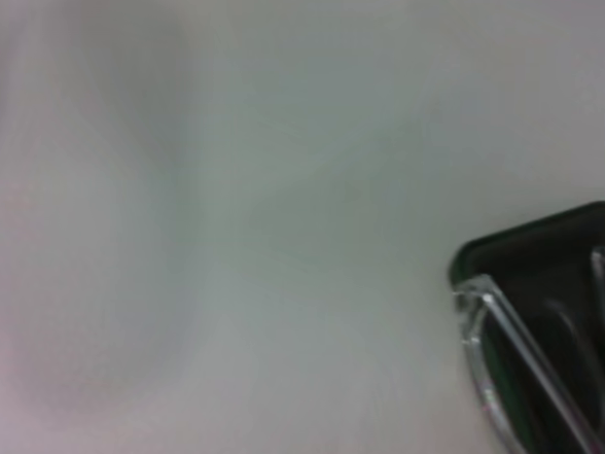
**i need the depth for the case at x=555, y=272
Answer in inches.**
8.3 in, roughly.

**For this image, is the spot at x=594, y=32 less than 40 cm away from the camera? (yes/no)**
Yes

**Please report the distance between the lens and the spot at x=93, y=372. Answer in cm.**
It's roughly 22.1 cm from the lens.

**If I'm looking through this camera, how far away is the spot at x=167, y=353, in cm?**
Maybe 22.1 cm.

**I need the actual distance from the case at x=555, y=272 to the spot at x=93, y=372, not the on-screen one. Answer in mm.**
163 mm or so.

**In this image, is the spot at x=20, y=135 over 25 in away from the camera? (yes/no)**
No

